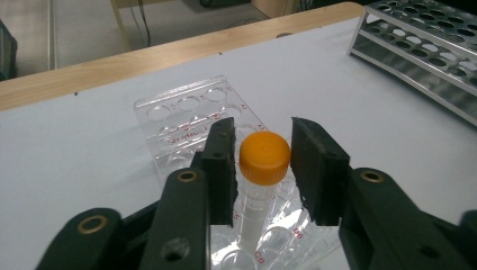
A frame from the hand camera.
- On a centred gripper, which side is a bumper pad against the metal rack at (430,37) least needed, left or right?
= left
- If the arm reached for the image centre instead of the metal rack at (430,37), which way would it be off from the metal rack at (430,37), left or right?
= left
